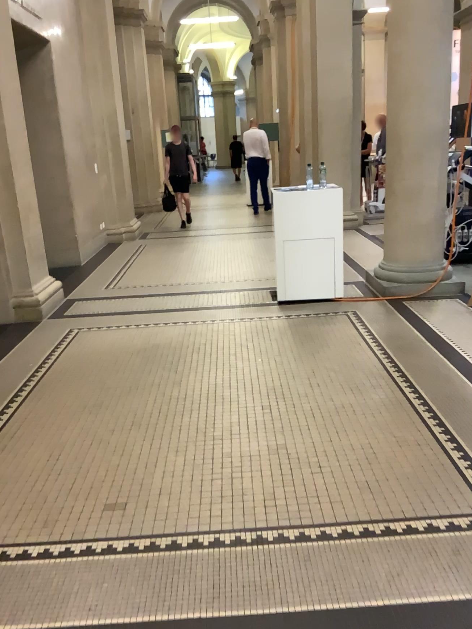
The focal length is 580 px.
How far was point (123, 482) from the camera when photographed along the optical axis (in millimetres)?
2587

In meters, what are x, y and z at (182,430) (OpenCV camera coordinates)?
(-0.28, 0.61, 3.03)

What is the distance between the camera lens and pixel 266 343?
4229mm

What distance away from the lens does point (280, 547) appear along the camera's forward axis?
2115 mm

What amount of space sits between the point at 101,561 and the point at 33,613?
29cm

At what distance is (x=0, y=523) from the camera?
2354 mm

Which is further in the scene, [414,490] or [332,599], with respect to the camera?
[414,490]

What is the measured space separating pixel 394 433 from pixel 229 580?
124 cm

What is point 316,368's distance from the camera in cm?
373

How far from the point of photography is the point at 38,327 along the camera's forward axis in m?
4.93

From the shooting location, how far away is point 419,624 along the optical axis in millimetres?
1751

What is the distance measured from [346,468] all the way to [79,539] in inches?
45.5

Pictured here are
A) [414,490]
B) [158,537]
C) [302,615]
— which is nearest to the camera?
[302,615]

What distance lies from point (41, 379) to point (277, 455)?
184 centimetres

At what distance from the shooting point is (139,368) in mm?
3906

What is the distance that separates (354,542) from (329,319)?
2.69m

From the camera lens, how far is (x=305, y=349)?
4.07 meters

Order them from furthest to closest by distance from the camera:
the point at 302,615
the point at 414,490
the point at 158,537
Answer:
the point at 414,490 > the point at 158,537 > the point at 302,615

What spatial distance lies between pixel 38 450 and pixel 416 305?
3.27 metres

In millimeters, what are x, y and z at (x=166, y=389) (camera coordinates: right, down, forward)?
(-423, 461, 3541)

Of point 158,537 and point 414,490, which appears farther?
point 414,490

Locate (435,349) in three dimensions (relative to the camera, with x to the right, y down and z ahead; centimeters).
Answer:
(134, 24, 391)
